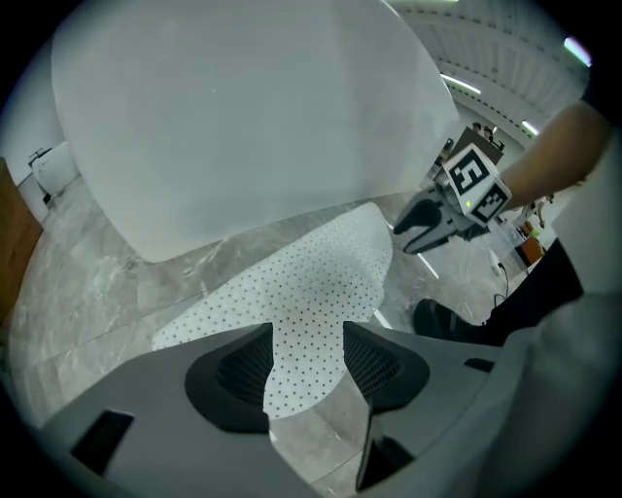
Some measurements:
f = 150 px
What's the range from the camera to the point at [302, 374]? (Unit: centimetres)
Approximately 19.2 centimetres.
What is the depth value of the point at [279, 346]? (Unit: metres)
It's roughly 0.210 metres from the lens.
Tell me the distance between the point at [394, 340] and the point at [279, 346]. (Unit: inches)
Straight line: 8.2 inches.
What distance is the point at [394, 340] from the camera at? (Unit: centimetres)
Roughly 6.0 centimetres from the viewpoint.
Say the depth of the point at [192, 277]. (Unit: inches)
About 10.2 inches from the camera.
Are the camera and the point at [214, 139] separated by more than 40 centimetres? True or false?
False.
